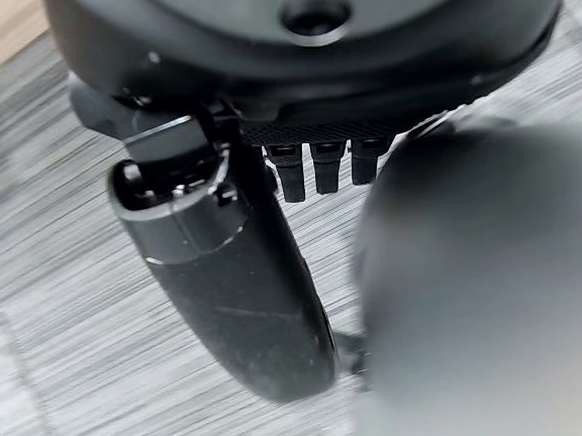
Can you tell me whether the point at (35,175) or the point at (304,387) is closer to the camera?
The point at (304,387).

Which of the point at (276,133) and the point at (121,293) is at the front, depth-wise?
The point at (276,133).

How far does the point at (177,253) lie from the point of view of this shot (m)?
0.063 m.

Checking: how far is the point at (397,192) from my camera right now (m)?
0.103 m.

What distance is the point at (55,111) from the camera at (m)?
0.665 m.

